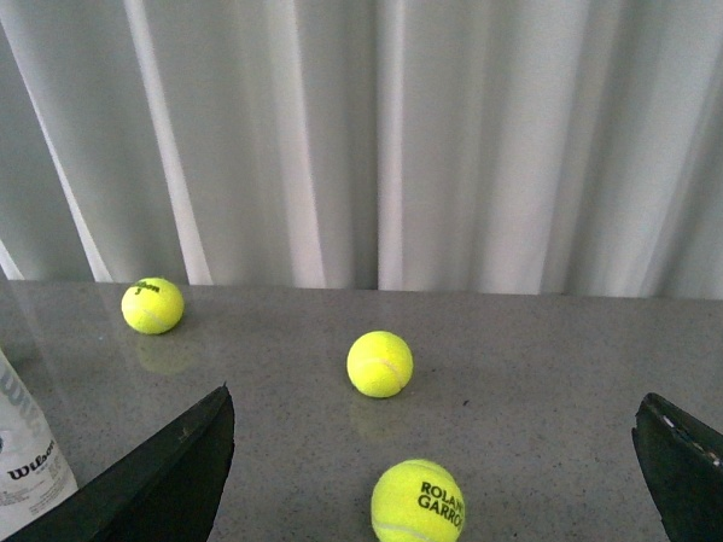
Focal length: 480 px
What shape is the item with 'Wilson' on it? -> cylindrical
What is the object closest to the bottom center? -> a tennis ball
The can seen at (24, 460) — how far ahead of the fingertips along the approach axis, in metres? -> About 0.139 m
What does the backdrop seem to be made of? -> fabric
